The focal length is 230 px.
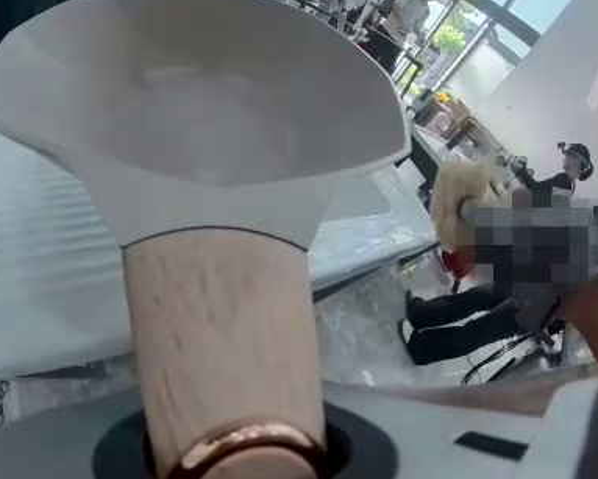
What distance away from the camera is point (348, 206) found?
0.333m

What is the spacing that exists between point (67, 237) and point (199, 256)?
203 mm

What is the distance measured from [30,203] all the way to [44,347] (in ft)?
0.567

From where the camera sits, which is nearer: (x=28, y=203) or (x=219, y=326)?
(x=219, y=326)

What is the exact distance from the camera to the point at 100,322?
0.388 ft

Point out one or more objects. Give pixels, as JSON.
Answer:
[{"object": "pan", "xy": [202, 116]}]

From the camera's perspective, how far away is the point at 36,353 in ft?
0.263

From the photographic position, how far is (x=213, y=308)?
5.3 cm

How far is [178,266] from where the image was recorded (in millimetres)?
55

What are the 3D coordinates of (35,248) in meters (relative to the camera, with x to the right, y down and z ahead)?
(-0.225, 0.004, 0.125)

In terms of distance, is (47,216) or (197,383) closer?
(197,383)

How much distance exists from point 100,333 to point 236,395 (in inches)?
5.32

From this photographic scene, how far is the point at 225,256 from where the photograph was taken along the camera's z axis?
59 mm

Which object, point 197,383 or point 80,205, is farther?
point 80,205

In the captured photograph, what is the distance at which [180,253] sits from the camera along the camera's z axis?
5.6 cm

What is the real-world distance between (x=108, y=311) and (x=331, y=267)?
216 millimetres

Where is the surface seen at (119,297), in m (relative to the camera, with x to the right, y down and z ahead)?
(-0.131, 0.043, 0.138)

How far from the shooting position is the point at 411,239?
0.365m
